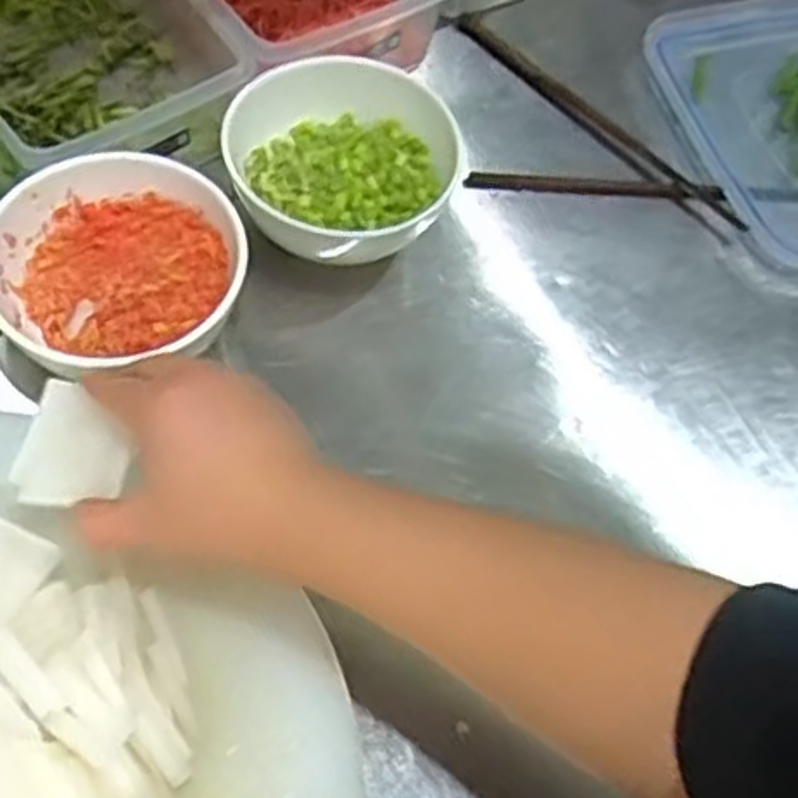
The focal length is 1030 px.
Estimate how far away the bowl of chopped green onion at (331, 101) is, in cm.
61.2
